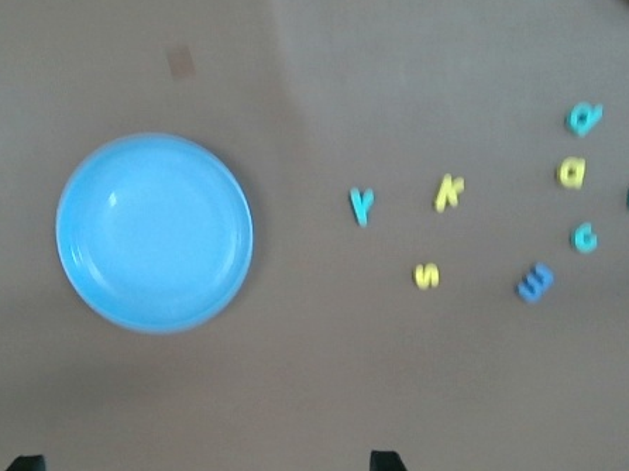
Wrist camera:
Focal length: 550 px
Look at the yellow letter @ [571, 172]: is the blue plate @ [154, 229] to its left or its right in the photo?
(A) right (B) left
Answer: B
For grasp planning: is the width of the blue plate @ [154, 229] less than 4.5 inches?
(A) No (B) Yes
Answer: A
